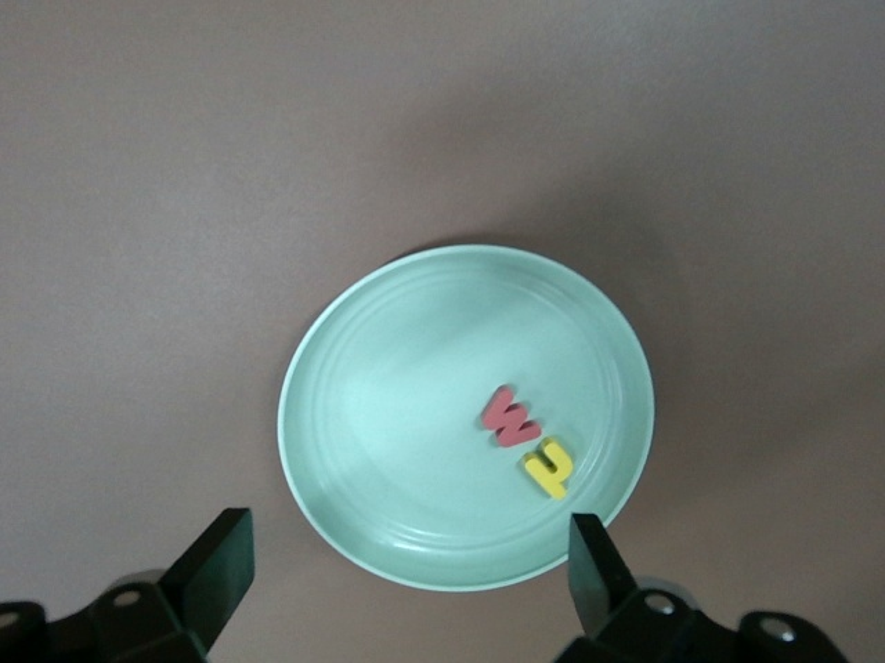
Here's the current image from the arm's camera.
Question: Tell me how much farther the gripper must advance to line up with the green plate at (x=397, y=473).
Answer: about 14.5 cm

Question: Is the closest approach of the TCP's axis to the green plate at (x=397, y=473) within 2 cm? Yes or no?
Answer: no

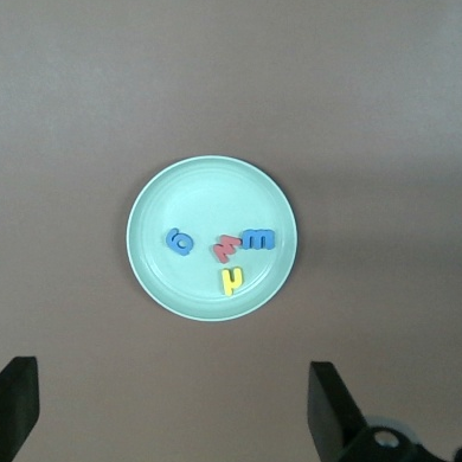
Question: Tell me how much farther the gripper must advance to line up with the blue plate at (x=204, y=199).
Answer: about 39.3 cm

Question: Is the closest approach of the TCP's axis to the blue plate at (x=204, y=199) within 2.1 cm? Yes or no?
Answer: no

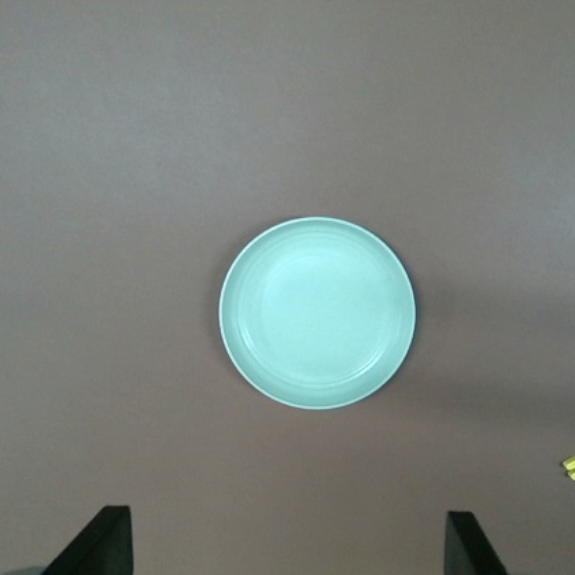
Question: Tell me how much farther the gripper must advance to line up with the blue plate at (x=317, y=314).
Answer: about 40.4 cm

